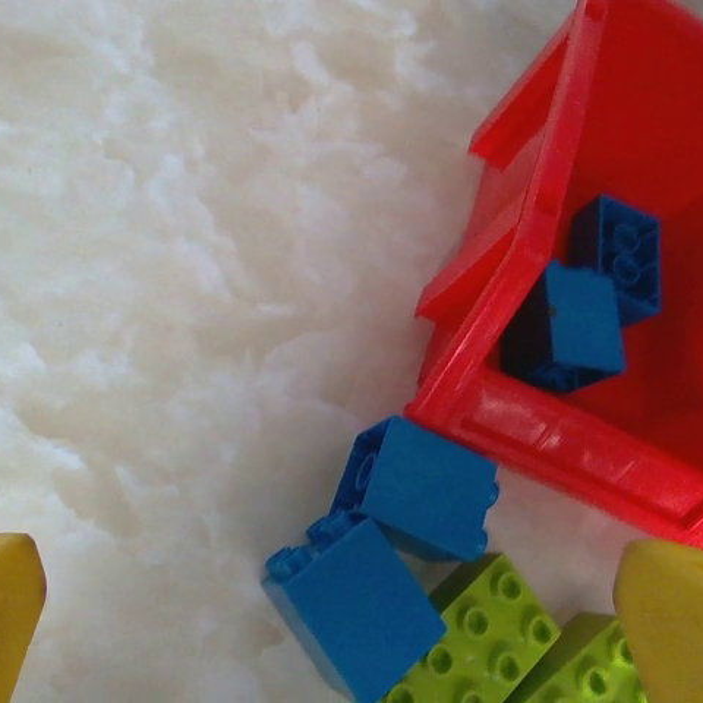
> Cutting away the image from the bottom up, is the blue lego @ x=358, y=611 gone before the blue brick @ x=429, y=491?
Yes.
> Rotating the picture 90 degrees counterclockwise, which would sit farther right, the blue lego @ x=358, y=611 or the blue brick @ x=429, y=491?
The blue lego.
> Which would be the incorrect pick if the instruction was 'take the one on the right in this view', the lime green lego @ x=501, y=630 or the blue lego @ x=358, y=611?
The blue lego.
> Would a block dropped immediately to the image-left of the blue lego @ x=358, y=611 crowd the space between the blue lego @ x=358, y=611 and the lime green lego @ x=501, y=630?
No.
